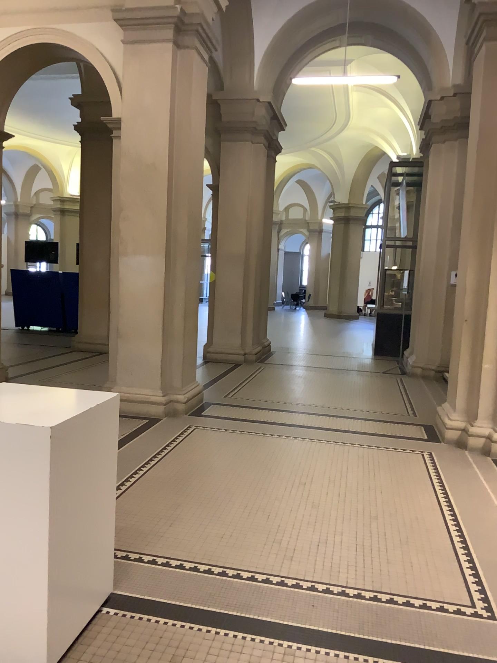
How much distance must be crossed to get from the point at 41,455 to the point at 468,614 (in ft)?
6.98

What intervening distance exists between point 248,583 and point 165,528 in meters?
0.74

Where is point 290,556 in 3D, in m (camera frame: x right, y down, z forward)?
(0.24, 1.30, 3.09)

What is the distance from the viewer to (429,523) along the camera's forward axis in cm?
362

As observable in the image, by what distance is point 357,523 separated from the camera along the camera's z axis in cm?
356

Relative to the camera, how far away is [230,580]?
283 cm

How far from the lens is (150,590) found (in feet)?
8.90

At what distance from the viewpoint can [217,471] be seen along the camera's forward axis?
4.36m

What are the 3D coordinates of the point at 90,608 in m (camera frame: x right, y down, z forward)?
(-0.70, 1.27, 2.46)

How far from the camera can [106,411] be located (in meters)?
2.49

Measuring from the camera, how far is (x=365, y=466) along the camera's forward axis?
15.2 ft

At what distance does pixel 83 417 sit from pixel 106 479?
15.6 inches

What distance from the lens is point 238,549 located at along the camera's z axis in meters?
3.15

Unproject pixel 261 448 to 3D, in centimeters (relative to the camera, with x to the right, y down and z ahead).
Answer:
(13, 111, 497)

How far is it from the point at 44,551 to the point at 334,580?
1549 mm

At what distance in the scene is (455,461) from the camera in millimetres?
4828
